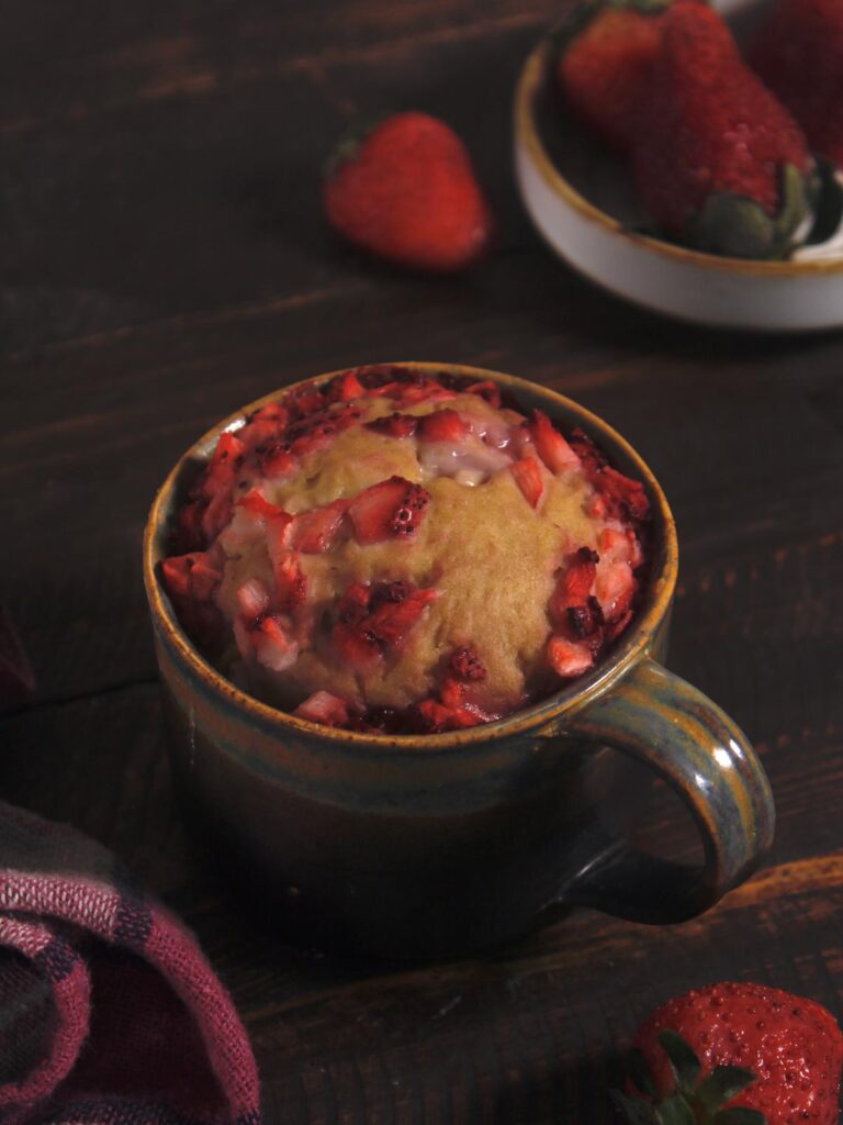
<question>Give the depth of the mug cake at x=407, y=552 relative to the camera.
A. 17.8 centimeters B. 37.0 centimeters</question>
<answer>B.</answer>
<question>Give the depth of the ceramic mug at x=463, y=787 relative to the camera.
A. 55.6 centimeters B. 35.8 centimeters</question>
<answer>B.</answer>
<question>Give the depth of the diced strawberry piece at x=377, y=619 relative to the camera.
A. 22.2 centimeters B. 8.3 centimeters C. 13.5 centimeters D. 36.2 centimeters</question>
<answer>D.</answer>
<question>Give the depth of the spot at pixel x=572, y=867 relative to the camera.
A. 24.4 centimeters B. 38.6 centimeters</question>
<answer>B.</answer>
<question>Give the depth of the spot at pixel x=602, y=397 relative to the camera.
A. 51.8 centimeters B. 104.4 centimeters C. 210.8 centimeters</question>
<answer>A.</answer>
<question>Give the depth of the spot at pixel x=460, y=234 relative to the camera.
A. 92.3 centimeters B. 54.6 centimeters</question>
<answer>B.</answer>
<question>How far into the scene is the spot at pixel x=225, y=348, counting from the camera?
A. 11.4 centimeters B. 24.6 centimeters C. 53.0 centimeters D. 5.3 centimeters</question>
<answer>C.</answer>
